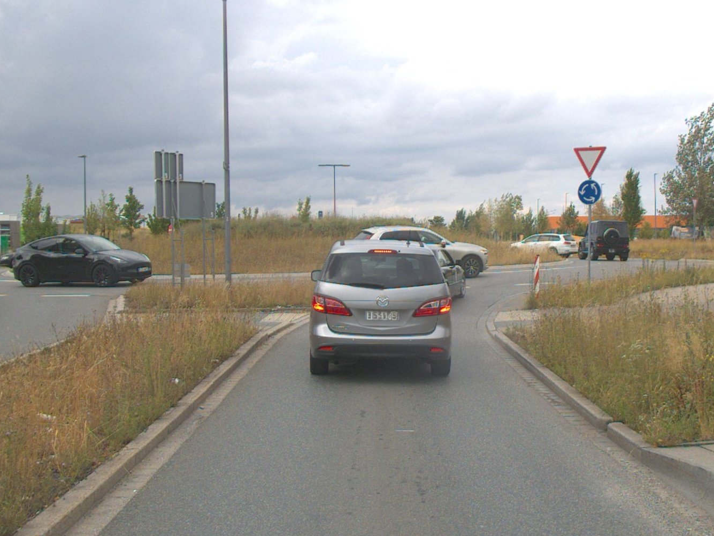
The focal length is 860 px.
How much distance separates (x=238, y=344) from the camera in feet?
39.3

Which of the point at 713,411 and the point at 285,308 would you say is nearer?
the point at 713,411

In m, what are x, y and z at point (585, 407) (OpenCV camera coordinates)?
(2.22, 1.29, 8.31)

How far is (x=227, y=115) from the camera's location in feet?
67.0

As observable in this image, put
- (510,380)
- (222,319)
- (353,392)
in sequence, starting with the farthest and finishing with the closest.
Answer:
(222,319)
(510,380)
(353,392)

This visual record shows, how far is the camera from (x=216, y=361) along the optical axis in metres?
10.8

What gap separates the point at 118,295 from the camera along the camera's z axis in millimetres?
24542

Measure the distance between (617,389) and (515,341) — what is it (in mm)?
5078

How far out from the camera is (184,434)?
7.40 meters

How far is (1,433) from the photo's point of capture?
545 cm

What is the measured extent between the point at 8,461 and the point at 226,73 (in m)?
16.0

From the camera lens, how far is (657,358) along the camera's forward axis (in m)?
8.27

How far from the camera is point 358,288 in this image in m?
9.87

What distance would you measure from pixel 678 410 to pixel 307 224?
1257 inches

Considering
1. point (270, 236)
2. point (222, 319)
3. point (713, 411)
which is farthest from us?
point (270, 236)

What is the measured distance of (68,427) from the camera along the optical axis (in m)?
6.15

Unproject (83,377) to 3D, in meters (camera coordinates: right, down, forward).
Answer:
(-2.39, 0.91, 7.66)

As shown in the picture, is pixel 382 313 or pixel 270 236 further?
pixel 270 236

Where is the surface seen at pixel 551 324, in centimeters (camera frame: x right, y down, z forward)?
(277, 76, 1223)

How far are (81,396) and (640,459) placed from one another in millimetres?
4376

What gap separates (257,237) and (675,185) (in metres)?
40.9

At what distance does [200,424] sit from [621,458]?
3.64 metres

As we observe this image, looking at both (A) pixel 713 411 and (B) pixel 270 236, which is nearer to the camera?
(A) pixel 713 411
